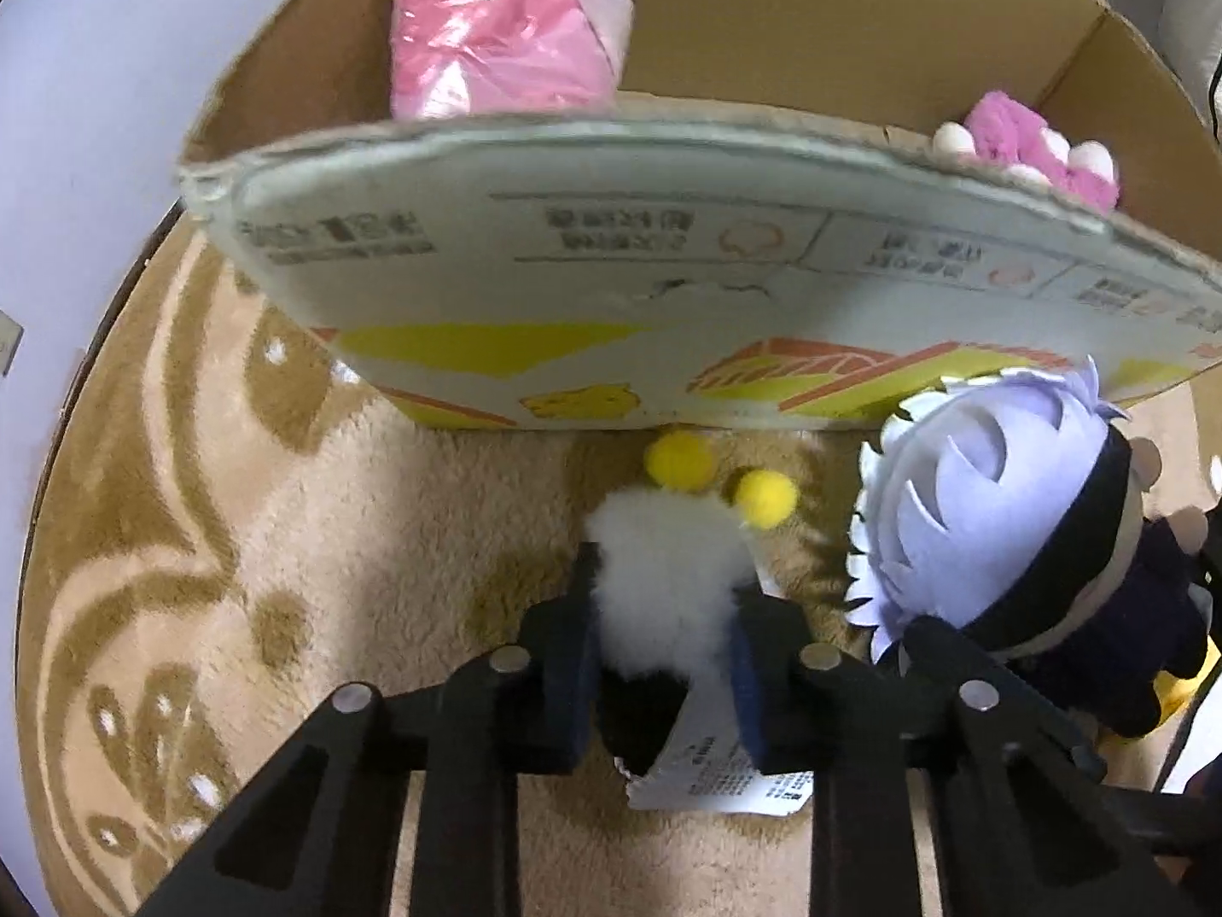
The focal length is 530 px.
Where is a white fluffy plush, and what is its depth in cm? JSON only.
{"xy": [672, 553], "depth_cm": 10.7}
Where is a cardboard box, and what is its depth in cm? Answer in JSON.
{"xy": [706, 257], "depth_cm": 6.1}
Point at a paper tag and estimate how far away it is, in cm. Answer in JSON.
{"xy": [701, 769], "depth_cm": 9.0}
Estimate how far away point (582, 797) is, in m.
0.107
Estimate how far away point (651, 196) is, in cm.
5.0
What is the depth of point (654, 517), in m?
0.115
